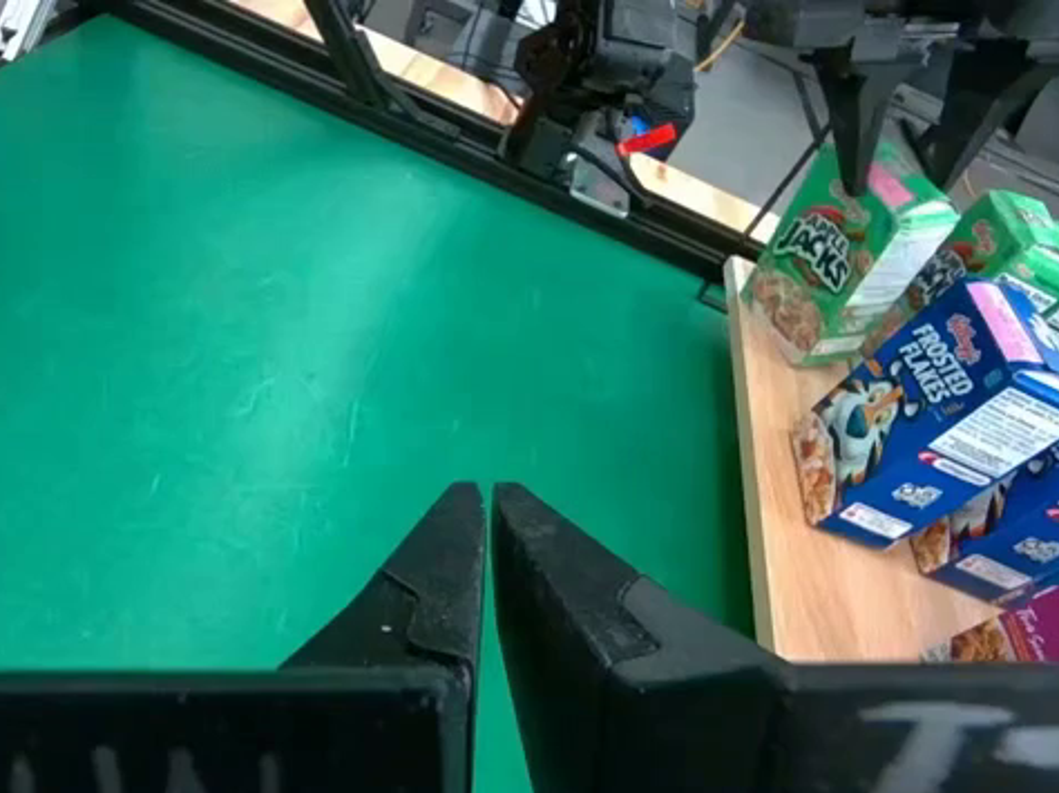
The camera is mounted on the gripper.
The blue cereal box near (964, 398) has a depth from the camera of 30 cm.
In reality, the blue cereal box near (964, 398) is 8 cm wide.
